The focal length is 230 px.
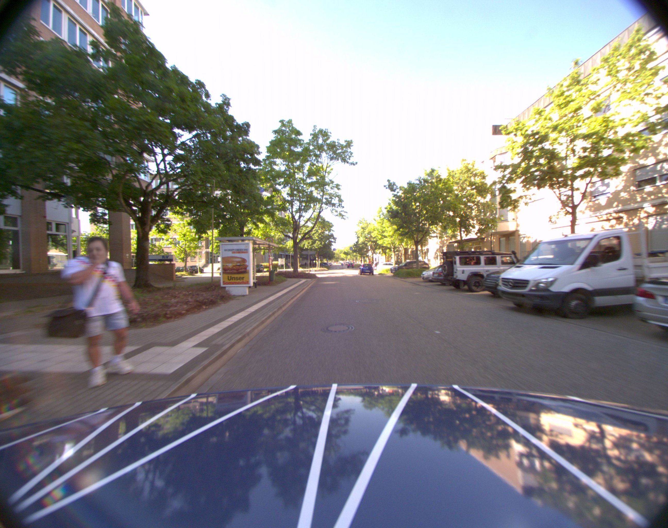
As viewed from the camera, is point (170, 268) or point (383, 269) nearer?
point (170, 268)

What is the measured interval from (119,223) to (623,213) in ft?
115

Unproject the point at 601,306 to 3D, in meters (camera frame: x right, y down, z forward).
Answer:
(6.85, 1.02, 6.03)

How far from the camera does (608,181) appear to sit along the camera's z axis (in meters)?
15.8

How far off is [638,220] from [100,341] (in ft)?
79.0

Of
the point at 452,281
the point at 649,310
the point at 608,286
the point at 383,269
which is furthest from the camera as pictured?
the point at 383,269

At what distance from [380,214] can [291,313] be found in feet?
98.9

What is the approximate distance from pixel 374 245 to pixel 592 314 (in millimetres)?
49644

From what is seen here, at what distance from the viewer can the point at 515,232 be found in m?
23.7

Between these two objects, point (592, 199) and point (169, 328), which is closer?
point (169, 328)

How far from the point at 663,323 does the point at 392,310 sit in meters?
5.52

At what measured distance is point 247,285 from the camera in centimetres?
990

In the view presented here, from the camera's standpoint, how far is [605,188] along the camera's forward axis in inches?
624

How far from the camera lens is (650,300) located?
4.45 metres

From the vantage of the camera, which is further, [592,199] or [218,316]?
[592,199]

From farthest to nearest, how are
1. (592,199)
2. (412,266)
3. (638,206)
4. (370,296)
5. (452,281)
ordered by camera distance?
(412,266), (592,199), (638,206), (452,281), (370,296)

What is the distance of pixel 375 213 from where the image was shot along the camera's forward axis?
1350 inches

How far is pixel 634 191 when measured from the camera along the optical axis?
14340 mm

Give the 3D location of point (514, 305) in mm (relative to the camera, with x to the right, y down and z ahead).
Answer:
(5239, 1134, 6872)

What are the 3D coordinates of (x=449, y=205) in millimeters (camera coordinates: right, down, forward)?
(9597, -5150, 19666)

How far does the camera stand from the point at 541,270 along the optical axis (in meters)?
6.76

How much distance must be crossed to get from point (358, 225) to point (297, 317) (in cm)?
5390

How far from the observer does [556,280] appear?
19.9 ft
